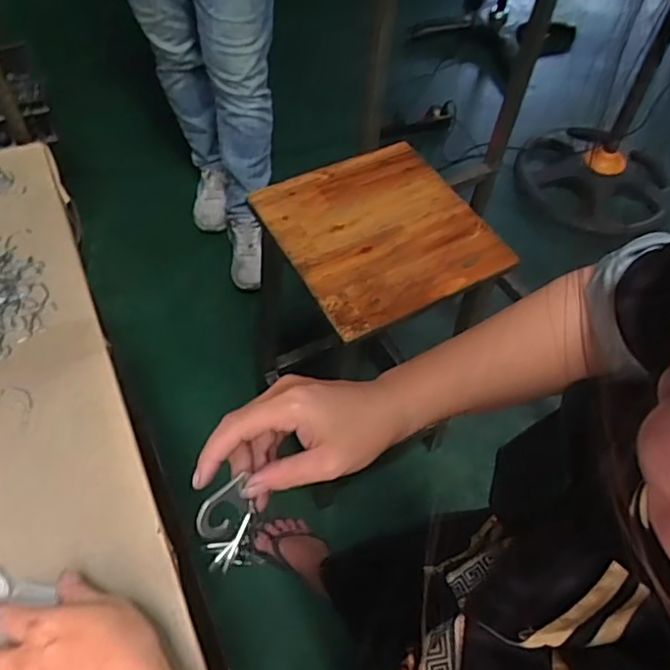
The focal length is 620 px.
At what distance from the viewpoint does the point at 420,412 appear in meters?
0.408

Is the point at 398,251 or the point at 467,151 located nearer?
the point at 398,251

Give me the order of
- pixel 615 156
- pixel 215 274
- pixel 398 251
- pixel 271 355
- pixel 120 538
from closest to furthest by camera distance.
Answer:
pixel 120 538
pixel 398 251
pixel 271 355
pixel 215 274
pixel 615 156

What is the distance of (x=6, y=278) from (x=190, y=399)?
0.712 m

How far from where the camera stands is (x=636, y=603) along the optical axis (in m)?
0.275

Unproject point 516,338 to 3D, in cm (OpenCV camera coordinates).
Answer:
(12.9, 0.2, 43.8)

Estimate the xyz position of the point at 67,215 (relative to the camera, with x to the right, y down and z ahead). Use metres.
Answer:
(-0.301, -0.135, 0.697)

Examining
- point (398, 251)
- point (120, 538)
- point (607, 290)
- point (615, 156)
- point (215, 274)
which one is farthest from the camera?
point (615, 156)

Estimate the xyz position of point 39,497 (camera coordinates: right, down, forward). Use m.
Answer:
(-0.235, 0.129, 0.493)

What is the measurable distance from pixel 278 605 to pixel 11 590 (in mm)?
710

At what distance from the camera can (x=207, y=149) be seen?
5.987 feet

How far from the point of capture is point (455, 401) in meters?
0.421

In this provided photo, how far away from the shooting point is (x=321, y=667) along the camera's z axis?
3.360 feet

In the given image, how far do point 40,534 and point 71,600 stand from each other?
9.5 cm

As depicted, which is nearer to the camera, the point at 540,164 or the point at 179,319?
the point at 179,319

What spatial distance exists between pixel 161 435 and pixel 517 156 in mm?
1630

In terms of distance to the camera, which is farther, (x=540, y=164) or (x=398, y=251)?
(x=540, y=164)

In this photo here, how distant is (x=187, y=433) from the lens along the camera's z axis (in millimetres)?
1221

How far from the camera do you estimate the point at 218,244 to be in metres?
1.780

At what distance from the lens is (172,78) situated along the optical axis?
163.0cm

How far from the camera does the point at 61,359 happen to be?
0.566 metres

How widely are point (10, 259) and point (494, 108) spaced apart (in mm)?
2290

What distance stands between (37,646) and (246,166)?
4.649 feet
